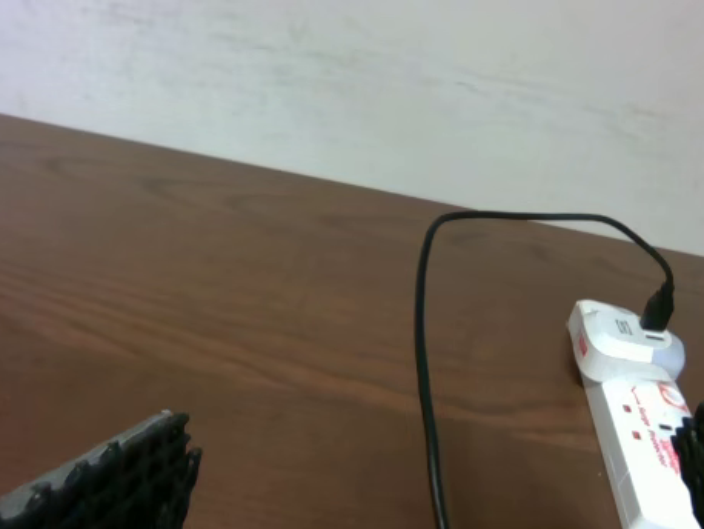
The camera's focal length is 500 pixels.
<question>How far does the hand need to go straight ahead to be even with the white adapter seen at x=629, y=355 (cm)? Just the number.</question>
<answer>20.9</answer>
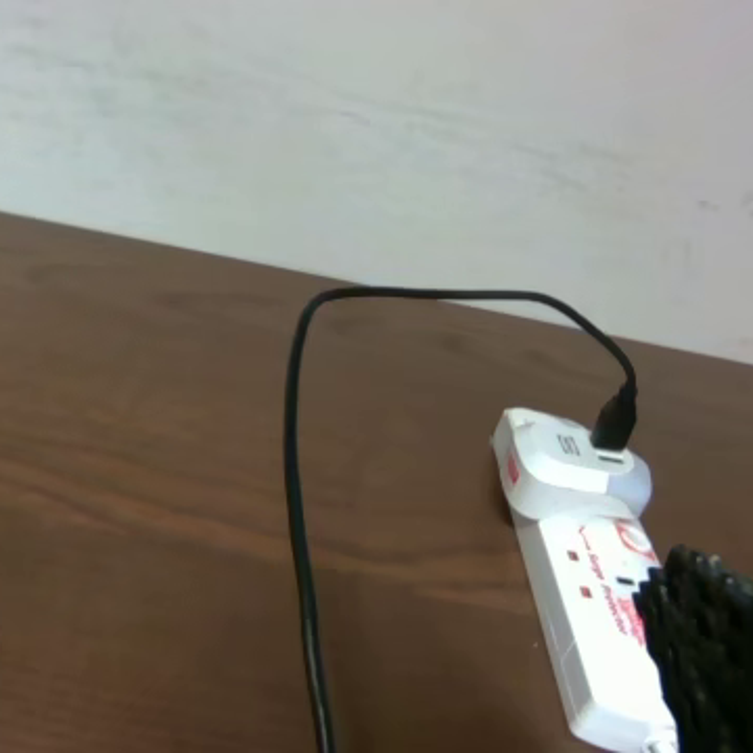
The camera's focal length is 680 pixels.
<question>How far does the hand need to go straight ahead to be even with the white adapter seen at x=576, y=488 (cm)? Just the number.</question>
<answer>20.7</answer>
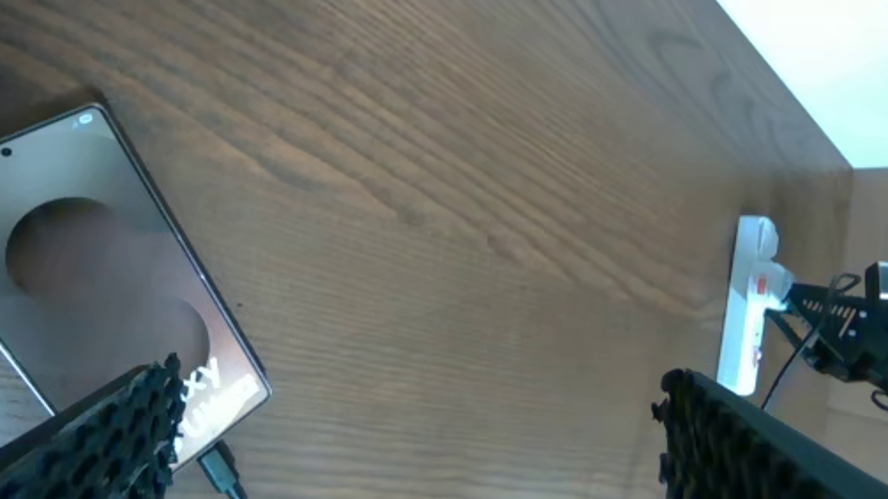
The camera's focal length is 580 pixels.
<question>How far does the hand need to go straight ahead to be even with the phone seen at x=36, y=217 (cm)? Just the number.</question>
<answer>12.8</answer>
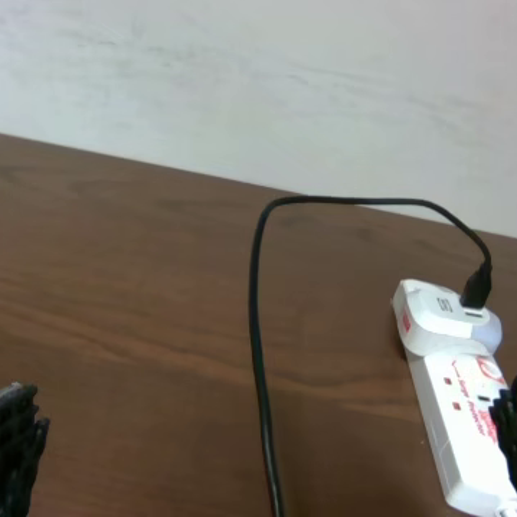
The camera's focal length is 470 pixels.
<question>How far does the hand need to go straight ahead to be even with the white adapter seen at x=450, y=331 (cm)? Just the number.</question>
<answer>20.9</answer>
